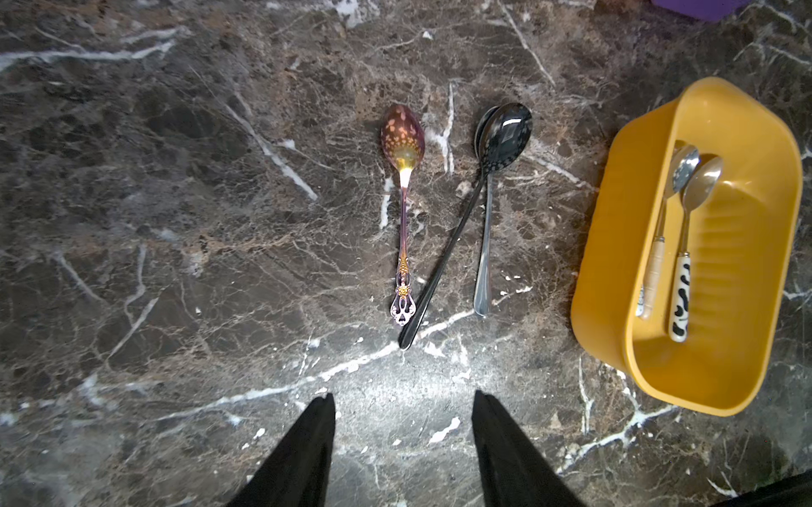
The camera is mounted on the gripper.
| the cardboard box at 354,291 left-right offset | Not in the image |
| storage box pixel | 602,271 |
